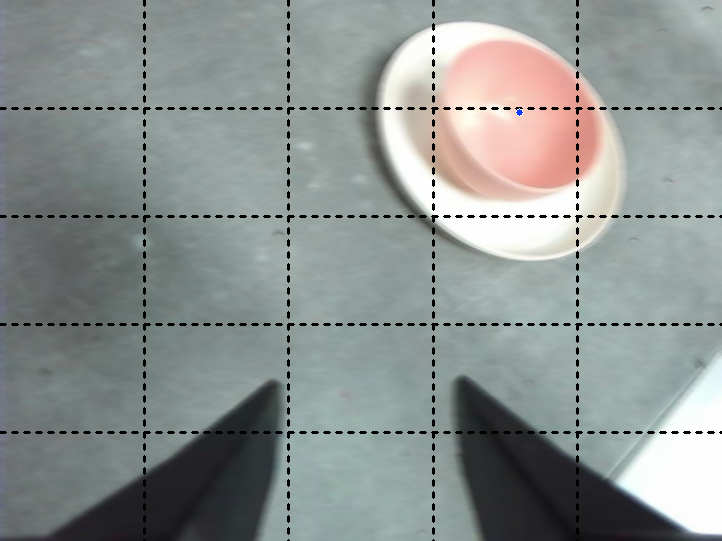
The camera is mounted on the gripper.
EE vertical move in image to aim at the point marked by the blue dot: up
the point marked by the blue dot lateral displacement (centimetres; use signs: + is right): 12
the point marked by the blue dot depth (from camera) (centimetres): 41
